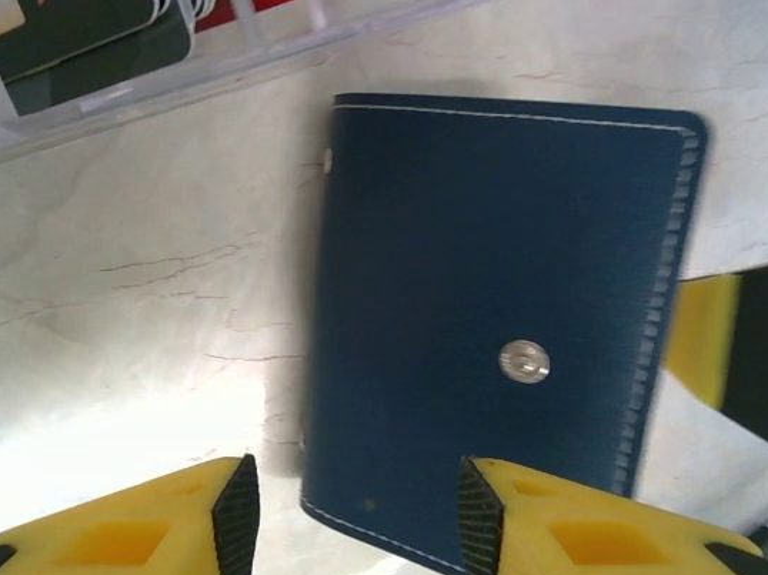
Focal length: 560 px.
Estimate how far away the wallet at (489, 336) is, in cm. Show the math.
True span ≈ 7.6 cm
Edge pixels: (314, 319), (659, 354)
Span in pixels = sqrt((659 - 314)^2 + (354 - 319)^2) = 347 px
Depth = focal length * true span / span in pixels = 560 * 7.6 / 347 = 12.3 cm
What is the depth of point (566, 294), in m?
0.112
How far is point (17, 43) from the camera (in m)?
0.074
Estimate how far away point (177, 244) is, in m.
0.127
